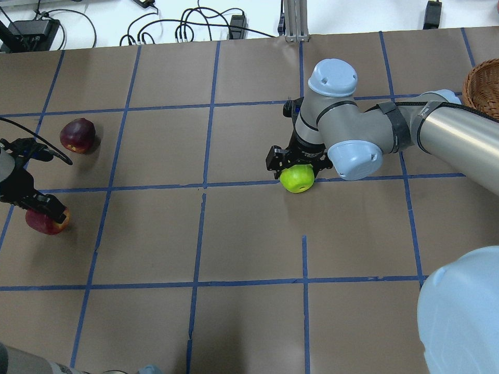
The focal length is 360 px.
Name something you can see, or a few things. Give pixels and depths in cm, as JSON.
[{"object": "aluminium frame post", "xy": [295, 11], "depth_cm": 97.3}]
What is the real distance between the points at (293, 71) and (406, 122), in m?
0.551
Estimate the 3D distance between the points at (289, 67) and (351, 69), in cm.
47.9
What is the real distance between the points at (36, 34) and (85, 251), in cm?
86.5
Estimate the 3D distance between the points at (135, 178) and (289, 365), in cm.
57.2
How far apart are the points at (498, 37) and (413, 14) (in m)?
0.292
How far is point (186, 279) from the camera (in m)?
0.800
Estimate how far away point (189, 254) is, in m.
0.826
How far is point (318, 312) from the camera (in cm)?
75.6
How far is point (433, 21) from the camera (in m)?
1.149
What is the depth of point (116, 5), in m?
1.298
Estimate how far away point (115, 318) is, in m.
0.774
